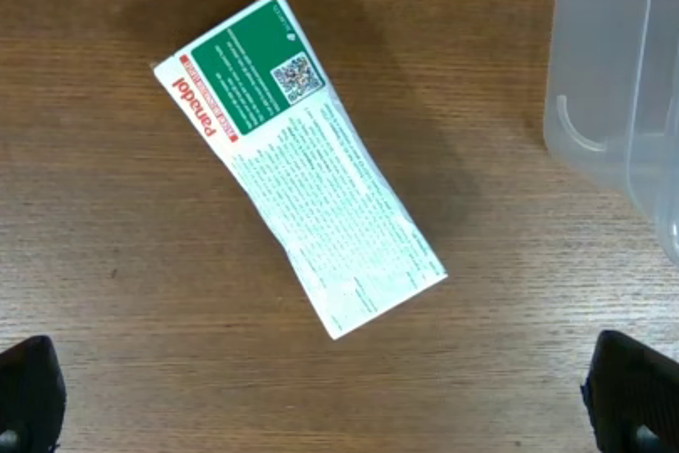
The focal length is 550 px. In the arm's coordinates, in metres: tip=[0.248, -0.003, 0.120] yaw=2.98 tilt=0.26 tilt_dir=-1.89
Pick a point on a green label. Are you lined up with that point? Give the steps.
Green label: pixel (255, 62)
Where the gripper would land: (315, 209)
Error right in the picture ≈ -0.021 m
Error up in the picture ≈ 0.050 m
Picture right, in the arm's axes = (cos(yaw), sin(yaw)) = (cos(2.98), sin(2.98)) = (-0.987, 0.161)
Picture up, in the arm's axes = (-sin(yaw), cos(yaw)) = (-0.161, -0.987)
Move = error right × picture right + error up × picture up = -0.021 × (-0.987, 0.161) + 0.050 × (-0.161, -0.987) = (0.013, -0.053) m
Target = tip + move = (0.248, -0.003) + (0.013, -0.053) = (0.261, -0.056) m
Distance to move = √(0.013² + (-0.053)²) = 0.055 m
Lined up (within 0.02 m)? 0.055 ≥ 0.02, so no
